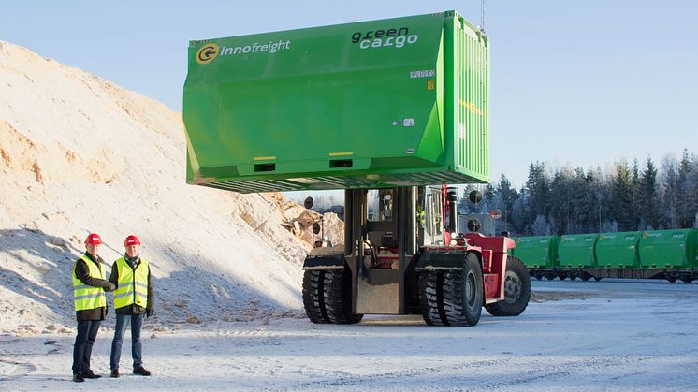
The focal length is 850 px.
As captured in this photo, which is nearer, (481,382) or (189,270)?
(481,382)

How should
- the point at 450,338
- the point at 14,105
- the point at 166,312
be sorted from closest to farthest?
the point at 450,338 → the point at 166,312 → the point at 14,105

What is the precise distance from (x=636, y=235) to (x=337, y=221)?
2198 centimetres

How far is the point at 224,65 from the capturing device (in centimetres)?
1570

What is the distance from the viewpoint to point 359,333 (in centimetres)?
1554

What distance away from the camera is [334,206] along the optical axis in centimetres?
1923

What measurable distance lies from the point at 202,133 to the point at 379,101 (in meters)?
3.38

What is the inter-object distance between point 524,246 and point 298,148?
44.9 meters

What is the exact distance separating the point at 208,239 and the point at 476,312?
9237 mm

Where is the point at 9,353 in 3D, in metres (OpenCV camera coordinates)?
(-4.79, 2.22, 12.05)

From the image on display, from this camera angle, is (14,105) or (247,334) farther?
(14,105)

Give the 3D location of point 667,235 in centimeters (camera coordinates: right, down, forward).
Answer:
(1716, 212, 4597)

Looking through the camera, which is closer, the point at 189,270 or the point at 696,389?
the point at 696,389

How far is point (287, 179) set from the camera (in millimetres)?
15586

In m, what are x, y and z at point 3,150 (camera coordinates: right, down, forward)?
(-8.22, -1.09, 20.28)

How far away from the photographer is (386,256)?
675 inches

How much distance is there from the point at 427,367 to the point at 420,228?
659 cm

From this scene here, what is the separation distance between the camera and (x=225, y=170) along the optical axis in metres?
15.6

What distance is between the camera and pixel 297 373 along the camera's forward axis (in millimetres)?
10133

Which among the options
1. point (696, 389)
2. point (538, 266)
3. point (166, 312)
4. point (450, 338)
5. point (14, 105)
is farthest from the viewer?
point (538, 266)

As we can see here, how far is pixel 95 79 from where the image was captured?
111 ft

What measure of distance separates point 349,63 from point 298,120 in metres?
1.34

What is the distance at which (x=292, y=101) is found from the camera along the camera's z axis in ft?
49.7
